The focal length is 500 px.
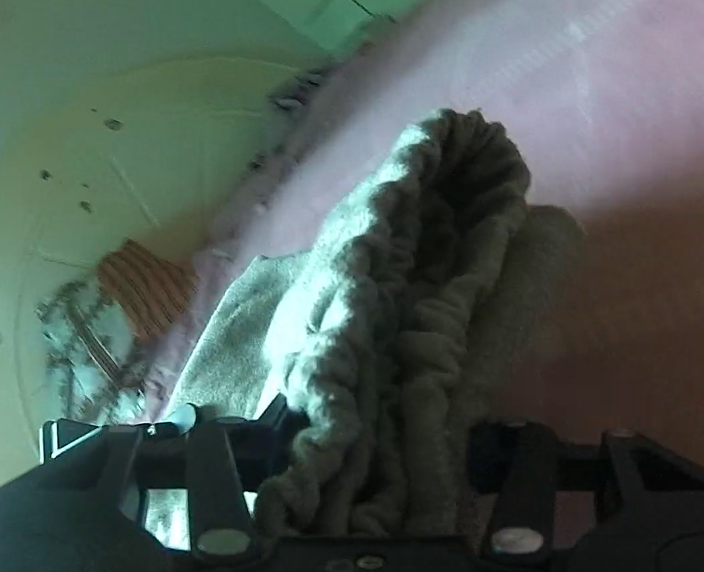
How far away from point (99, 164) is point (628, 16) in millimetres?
1410

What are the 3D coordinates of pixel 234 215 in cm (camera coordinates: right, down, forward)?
(-27.0, -16.0, 111.0)

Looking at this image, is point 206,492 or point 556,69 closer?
point 206,492

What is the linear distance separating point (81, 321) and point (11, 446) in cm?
39.6

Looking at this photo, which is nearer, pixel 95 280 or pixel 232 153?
pixel 95 280

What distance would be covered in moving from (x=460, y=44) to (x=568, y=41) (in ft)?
0.801

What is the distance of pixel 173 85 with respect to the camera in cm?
153.0

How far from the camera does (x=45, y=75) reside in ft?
4.135

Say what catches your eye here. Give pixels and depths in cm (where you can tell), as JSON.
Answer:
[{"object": "striped cloth", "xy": [145, 283], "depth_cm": 106.7}, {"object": "pants", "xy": [452, 230]}, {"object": "door", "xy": [85, 163], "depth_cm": 128.2}, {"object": "pink sheet", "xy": [686, 163], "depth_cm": 19.0}]

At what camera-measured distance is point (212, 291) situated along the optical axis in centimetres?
90.0

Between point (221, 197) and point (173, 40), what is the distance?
827 mm

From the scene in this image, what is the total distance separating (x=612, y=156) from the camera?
239mm

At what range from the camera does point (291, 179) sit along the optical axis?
89.9 centimetres

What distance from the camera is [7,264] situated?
1.080 m

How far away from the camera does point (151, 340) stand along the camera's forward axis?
3.356 ft

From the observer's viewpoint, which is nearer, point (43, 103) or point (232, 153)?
point (43, 103)

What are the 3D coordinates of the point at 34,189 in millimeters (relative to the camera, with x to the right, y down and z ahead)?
(-898, -269, 1170)

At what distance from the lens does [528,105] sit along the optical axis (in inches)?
13.46
